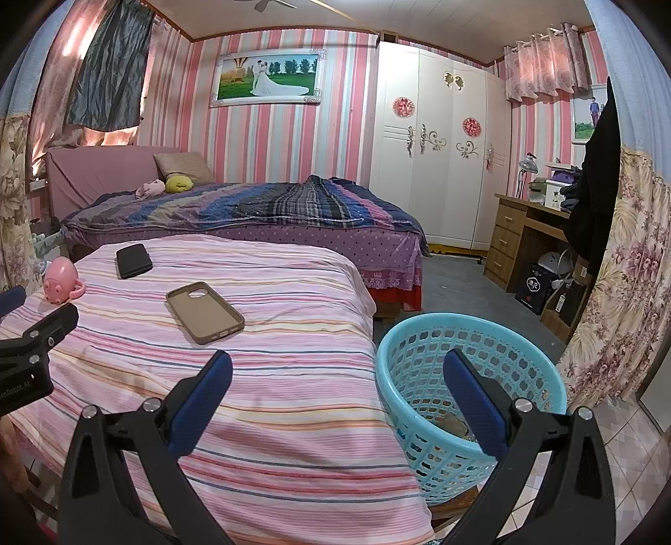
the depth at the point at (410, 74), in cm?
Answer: 184.5 cm
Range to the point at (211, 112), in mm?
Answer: 2371 mm
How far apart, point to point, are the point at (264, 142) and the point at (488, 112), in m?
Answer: 2.497 m
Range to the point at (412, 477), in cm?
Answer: 15.1 cm
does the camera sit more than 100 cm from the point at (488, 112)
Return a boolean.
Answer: true
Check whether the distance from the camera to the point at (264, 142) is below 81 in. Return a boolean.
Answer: false
